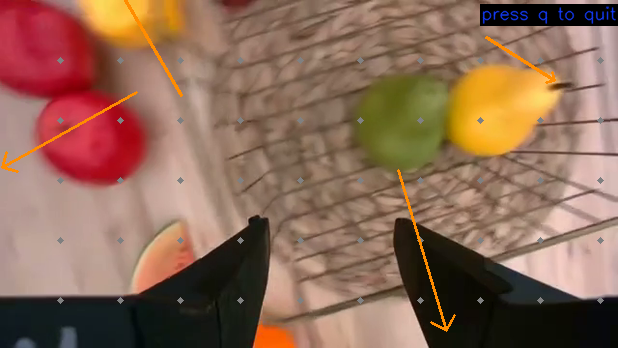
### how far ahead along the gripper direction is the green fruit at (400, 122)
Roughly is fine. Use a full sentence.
In the gripper's forward direction, the gap from the tips to the green fruit at (400, 122) measures 13 cm.

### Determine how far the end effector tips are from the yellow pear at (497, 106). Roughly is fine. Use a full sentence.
Distance from the claw tips to the yellow pear at (497, 106) is estimated at 20 cm.

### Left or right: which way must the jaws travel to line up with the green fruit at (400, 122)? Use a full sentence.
From the hand's current position, the green fruit at (400, 122) is to the right.

